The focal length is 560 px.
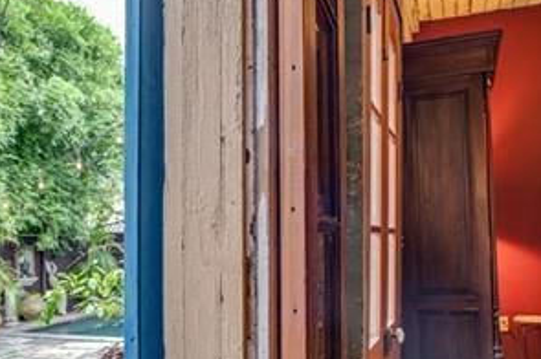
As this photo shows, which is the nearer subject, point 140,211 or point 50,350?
point 140,211

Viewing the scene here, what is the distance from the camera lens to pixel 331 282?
3.46 ft

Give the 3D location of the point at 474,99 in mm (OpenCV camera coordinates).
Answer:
(1048, -401, 2984)

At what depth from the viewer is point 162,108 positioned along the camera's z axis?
0.73 metres

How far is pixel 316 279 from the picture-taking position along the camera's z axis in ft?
2.71

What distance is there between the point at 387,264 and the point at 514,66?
3.18 meters

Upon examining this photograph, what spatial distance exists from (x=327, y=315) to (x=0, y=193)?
2.18 metres

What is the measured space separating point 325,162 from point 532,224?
4005 millimetres

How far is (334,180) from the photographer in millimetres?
1073

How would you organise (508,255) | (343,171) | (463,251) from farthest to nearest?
(508,255), (463,251), (343,171)

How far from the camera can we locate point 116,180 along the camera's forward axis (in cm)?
230

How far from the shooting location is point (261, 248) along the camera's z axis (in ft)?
2.27

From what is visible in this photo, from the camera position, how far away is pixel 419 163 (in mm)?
3048

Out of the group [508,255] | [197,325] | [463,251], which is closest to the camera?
[197,325]

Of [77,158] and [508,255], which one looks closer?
[77,158]

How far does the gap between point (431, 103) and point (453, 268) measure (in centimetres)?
88

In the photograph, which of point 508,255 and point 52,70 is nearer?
point 52,70

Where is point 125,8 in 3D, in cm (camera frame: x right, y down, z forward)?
(-19, -22, 76)

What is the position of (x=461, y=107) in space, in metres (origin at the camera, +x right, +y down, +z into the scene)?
(0.99, -0.37, 3.01)

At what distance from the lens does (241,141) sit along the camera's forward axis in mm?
697

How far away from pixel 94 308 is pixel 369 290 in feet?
4.21

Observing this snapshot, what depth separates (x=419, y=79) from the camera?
10.1 ft

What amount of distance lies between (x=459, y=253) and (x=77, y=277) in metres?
1.88
